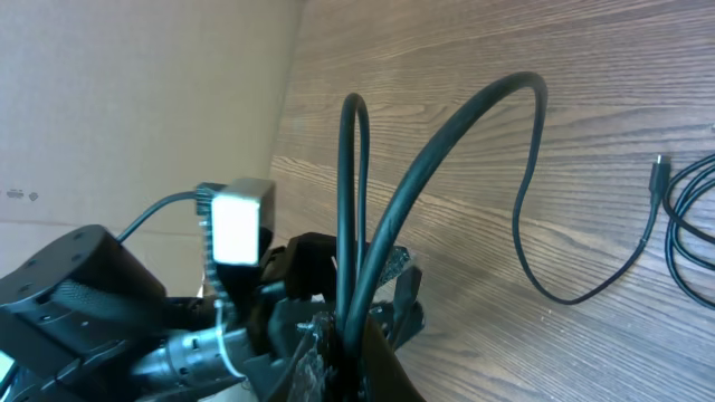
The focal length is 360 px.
(1) Tell me how far into the scene the spot at pixel (88,95) sits, measured from the camera. Reply in plain English.
Solution: 66.7 cm, roughly.
(2) How far is the spot at pixel (88,95) from the spot at pixel (377,18)? Reply in plain English.
Solution: Best guess: 54.9 cm.
(3) Find the distance between the spot at pixel (623,208) and the camera. Reply in plain English.
Solution: The depth is 31.8 cm.
